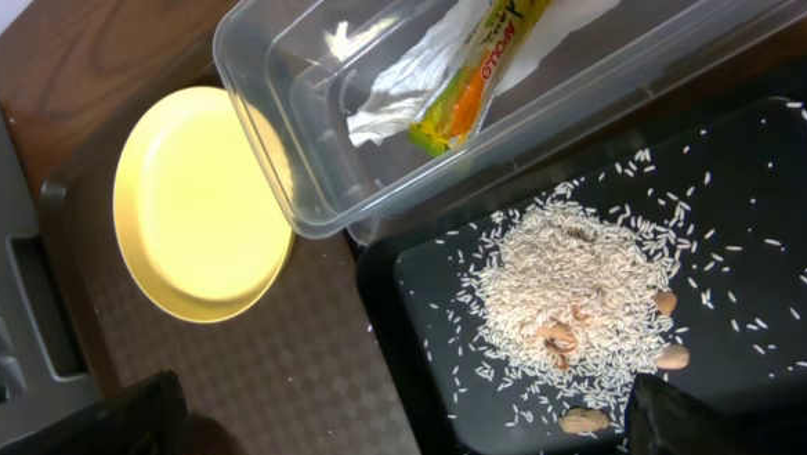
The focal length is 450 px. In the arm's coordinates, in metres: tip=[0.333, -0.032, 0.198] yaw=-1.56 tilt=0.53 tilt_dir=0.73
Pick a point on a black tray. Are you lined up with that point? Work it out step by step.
Black tray: pixel (760, 133)
Where the gripper would land: (515, 292)
Error right in the image: about 0.125 m
Error up in the image: about 0.091 m
Image right, in the arm's axes = (cos(yaw), sin(yaw)) = (cos(-1.56), sin(-1.56)) = (0.011, -1.000)
Image up, in the arm's axes = (-sin(yaw), cos(yaw)) = (1.000, 0.011)
Move = error right * image right + error up * image up = 0.125 * (0.011, -1.000) + 0.091 * (1.000, 0.011) = (0.092, -0.124) m
Goal = tip + move = (0.333, -0.032) + (0.092, -0.124) = (0.425, -0.156) m
Distance to move = sqrt(0.092^2 + (-0.124)^2) = 0.154 m
Lined up (within 0.02 m)? 0.154 >= 0.02, so no
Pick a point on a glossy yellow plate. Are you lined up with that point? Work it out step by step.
Glossy yellow plate: pixel (202, 228)
Where the gripper would land: (515, 292)
Error right in the image: about -0.256 m
Error up in the image: about 0.038 m
Image right, in the arm's axes = (cos(yaw), sin(yaw)) = (cos(-1.56), sin(-1.56)) = (0.011, -1.000)
Image up, in the arm's axes = (-sin(yaw), cos(yaw)) = (1.000, 0.011)
Move = error right * image right + error up * image up = -0.256 * (0.011, -1.000) + 0.038 * (1.000, 0.011) = (0.035, 0.256) m
Goal = tip + move = (0.333, -0.032) + (0.035, 0.256) = (0.368, 0.224) m
Distance to move = sqrt(0.035^2 + 0.256^2) = 0.258 m
Lined up (within 0.02 m)? 0.258 >= 0.02, so no
